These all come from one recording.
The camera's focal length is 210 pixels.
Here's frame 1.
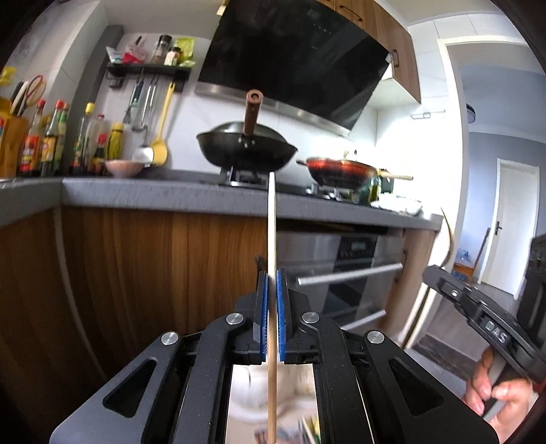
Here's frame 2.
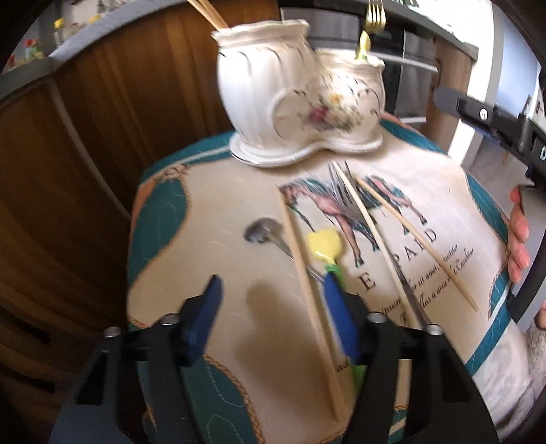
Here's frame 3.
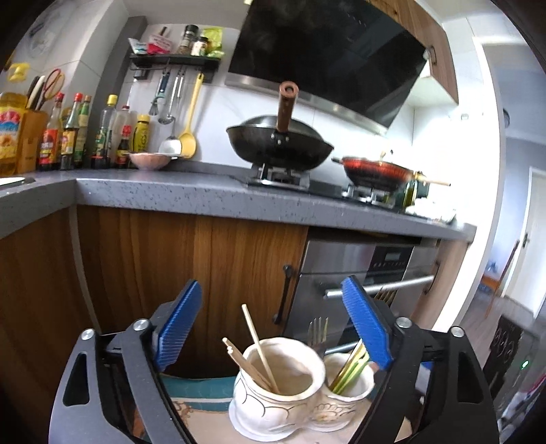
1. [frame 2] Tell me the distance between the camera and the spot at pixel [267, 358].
~11.5 centimetres
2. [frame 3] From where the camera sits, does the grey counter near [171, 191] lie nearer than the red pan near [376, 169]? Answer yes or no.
Yes
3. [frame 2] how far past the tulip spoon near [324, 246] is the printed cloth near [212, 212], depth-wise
~4.2 centimetres
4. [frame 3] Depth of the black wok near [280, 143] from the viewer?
~52.7 centimetres
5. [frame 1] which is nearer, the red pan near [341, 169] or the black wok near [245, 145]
The black wok
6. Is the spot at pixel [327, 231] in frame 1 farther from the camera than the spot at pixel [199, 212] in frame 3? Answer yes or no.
Yes
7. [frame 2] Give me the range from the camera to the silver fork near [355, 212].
~18.0 centimetres
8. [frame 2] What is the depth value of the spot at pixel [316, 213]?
~18.3 centimetres
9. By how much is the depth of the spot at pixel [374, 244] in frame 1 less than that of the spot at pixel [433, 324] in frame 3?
23.2 centimetres
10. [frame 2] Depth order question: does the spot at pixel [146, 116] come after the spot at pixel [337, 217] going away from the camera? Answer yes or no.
Yes
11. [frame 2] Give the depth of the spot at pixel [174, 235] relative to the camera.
~17.9 centimetres
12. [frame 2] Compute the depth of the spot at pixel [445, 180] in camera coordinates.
~19.6 centimetres
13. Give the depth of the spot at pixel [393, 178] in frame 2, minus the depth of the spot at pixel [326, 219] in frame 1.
-28.3 centimetres
